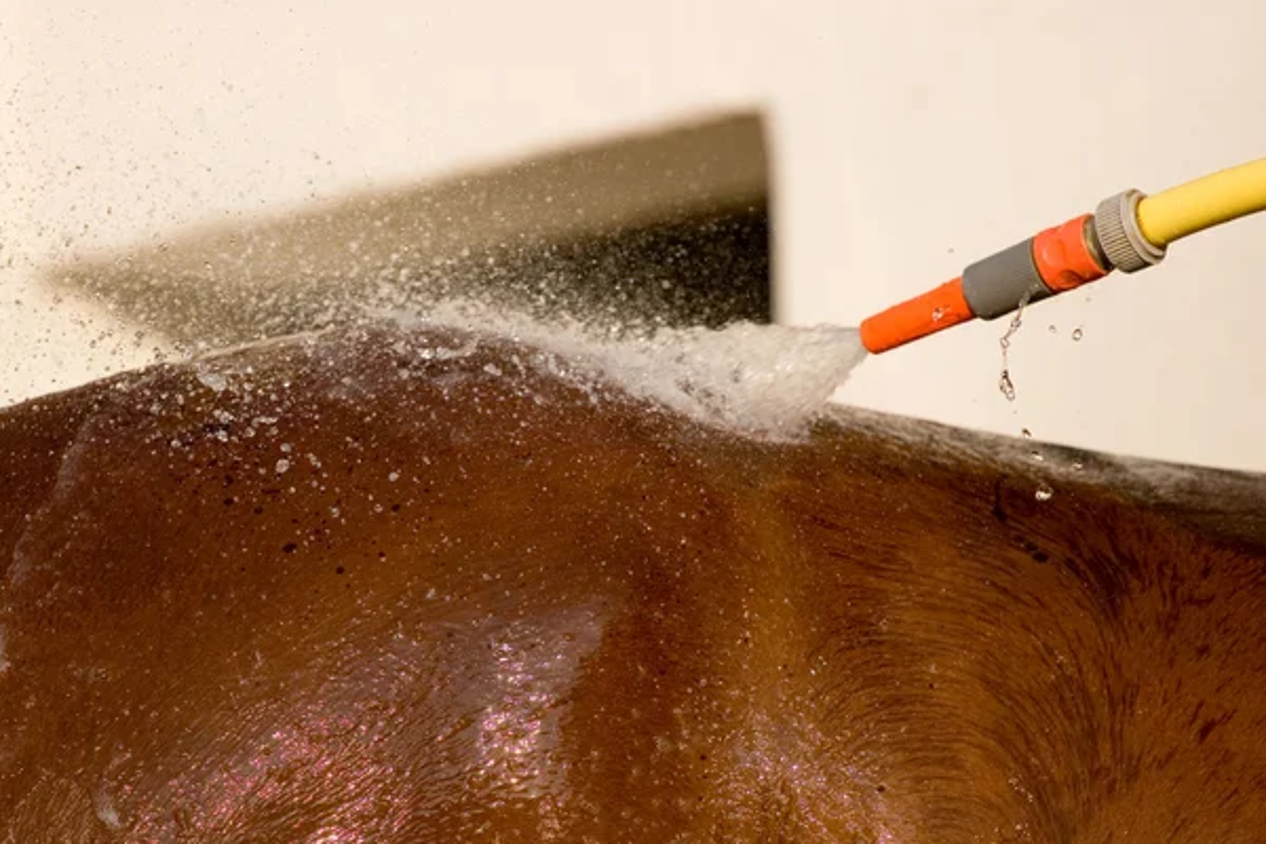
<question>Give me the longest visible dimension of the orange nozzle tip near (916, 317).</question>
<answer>0.055 metres</answer>
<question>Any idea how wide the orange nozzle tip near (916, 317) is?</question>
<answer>0.020 metres</answer>
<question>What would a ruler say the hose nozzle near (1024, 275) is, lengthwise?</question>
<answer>0.139 metres</answer>
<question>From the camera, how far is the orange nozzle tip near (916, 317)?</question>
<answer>0.937 metres</answer>
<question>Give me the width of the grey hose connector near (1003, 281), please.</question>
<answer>0.027 metres</answer>
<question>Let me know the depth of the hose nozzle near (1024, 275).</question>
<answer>0.884 metres</answer>
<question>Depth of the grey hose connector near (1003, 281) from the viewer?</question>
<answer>0.892 metres</answer>
